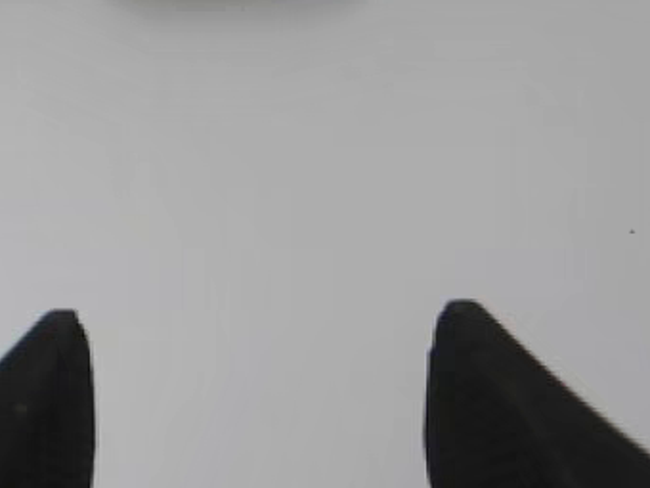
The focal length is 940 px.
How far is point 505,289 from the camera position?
1.255 ft

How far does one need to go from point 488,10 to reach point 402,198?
0.129 metres

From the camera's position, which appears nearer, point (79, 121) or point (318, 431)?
point (318, 431)

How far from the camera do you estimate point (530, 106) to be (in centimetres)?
43.8

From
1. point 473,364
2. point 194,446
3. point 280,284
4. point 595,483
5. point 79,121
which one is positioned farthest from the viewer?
point 79,121

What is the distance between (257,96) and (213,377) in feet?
0.472

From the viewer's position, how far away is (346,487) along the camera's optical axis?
1.095ft

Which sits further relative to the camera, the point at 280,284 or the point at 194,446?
the point at 280,284

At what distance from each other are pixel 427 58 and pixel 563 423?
378mm

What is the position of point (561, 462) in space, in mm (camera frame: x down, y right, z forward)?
(19, 20, 85)

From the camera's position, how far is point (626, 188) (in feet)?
1.358

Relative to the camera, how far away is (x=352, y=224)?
1.298 feet

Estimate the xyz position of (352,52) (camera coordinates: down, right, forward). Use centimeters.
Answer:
(-9.3, 1.4, 45.3)

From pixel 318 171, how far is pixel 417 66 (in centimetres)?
8.1

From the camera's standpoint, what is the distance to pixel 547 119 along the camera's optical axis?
43.4 cm

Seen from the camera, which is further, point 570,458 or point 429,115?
point 429,115

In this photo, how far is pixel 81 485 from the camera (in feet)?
0.370

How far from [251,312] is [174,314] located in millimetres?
30

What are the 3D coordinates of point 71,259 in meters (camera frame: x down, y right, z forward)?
(0.006, -0.103, 0.379)

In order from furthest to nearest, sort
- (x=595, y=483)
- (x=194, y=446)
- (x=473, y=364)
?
(x=194, y=446)
(x=473, y=364)
(x=595, y=483)

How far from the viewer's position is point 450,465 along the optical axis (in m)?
0.114

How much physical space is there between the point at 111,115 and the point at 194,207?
66 mm

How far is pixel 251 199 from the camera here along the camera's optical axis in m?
0.401
